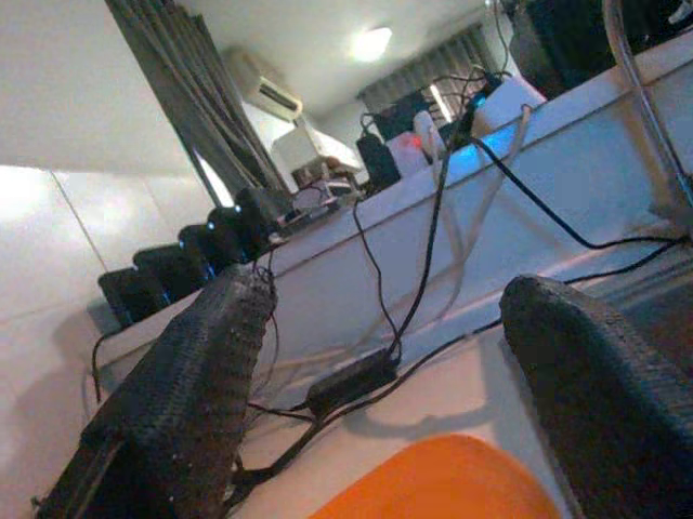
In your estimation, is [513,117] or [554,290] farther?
[513,117]

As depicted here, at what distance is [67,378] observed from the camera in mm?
708

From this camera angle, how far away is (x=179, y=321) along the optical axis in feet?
0.249

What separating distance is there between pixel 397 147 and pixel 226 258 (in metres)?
0.332

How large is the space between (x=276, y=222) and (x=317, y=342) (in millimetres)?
207

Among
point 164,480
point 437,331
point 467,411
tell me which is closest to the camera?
point 164,480

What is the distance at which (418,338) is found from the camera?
62.7 centimetres

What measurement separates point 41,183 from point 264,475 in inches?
27.53

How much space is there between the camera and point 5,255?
0.711m

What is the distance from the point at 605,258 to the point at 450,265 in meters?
0.195

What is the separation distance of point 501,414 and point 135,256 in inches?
24.43

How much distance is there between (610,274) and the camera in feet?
1.799

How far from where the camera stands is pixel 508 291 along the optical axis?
0.102 m

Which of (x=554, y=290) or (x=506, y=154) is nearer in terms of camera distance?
(x=554, y=290)

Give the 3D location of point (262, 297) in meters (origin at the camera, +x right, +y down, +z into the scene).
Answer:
(-0.020, 0.008, 0.099)

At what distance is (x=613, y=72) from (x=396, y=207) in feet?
0.988

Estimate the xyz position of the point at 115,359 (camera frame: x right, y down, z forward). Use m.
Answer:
(-0.400, 0.164, 0.740)

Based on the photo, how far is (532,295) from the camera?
9.1 cm

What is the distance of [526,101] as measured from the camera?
1.706 feet

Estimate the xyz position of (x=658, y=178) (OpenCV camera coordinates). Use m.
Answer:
(0.378, -0.104, 0.531)

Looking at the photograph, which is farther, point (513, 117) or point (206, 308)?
point (513, 117)

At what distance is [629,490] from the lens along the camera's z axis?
62 mm

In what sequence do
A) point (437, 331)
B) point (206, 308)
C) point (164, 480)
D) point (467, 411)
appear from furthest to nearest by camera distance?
point (437, 331), point (467, 411), point (206, 308), point (164, 480)
